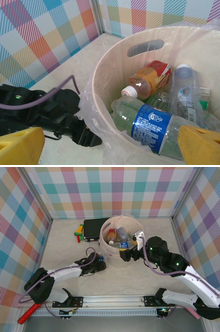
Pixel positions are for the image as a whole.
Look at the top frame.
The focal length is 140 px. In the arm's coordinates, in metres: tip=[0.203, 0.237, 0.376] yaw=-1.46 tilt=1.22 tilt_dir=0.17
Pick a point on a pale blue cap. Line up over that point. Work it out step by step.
Pale blue cap: pixel (184, 66)
Spot straight below the gripper: (122, 162)
Gap right in the picture ≈ 0.153 m
Gap up in the picture ≈ 0.202 m
Picture right, in the arm's axes = (cos(yaw), sin(yaw)) = (cos(-1.46), sin(-1.46)) = (0.111, -0.994)
Picture up, in the arm's axes = (-sin(yaw), cos(yaw)) = (0.994, 0.111)
Move = gap right * picture right + gap up * picture up = 0.153 * (0.111, -0.994) + 0.202 * (0.994, 0.111) = (0.218, -0.130) m
New position = tip + move = (0.203, 0.237) + (0.218, -0.130) = (0.421, 0.107) m
Length of the move = sqrt(0.218^2 + (-0.130)^2) = 0.254 m
Lined up before moving (within 0.02 m)? 0.254 >= 0.02, so no
